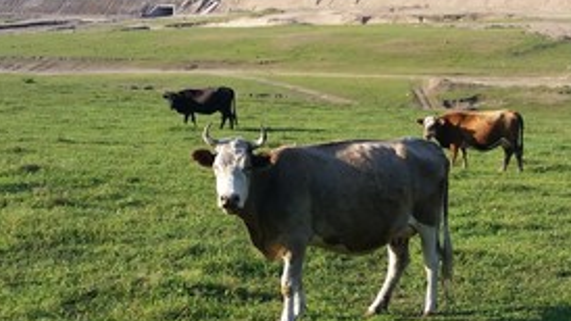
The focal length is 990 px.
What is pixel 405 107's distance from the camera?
46111 mm

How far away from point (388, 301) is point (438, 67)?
54.4 m

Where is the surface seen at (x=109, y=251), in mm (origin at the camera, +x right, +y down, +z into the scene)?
(-2605, 1347, 14799)

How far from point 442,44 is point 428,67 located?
7.31 metres

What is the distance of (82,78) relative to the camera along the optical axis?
62.6 m

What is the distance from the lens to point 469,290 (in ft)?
42.7

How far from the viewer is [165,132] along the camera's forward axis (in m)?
31.6

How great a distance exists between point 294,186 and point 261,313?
157cm

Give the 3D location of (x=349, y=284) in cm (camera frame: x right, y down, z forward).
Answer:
(87, 168, 1336)

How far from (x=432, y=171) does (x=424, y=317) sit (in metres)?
1.91

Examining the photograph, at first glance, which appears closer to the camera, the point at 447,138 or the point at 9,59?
the point at 447,138

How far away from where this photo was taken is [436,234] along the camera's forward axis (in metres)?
12.3

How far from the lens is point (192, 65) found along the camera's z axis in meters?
69.3

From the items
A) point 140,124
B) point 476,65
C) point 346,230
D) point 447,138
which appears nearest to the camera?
point 346,230

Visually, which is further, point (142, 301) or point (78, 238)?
point (78, 238)

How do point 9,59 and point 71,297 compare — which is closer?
point 71,297

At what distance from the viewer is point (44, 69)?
7135 cm

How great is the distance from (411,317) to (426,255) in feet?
2.96

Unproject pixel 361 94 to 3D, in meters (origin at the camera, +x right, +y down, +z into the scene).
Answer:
(4.11, -3.53, 53.17)

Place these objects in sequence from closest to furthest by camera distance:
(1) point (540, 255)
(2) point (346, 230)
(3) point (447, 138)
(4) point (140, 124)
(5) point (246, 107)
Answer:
(2) point (346, 230)
(1) point (540, 255)
(3) point (447, 138)
(4) point (140, 124)
(5) point (246, 107)

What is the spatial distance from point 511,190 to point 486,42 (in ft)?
173

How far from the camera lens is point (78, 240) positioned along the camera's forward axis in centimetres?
1547

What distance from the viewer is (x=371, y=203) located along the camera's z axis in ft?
39.1
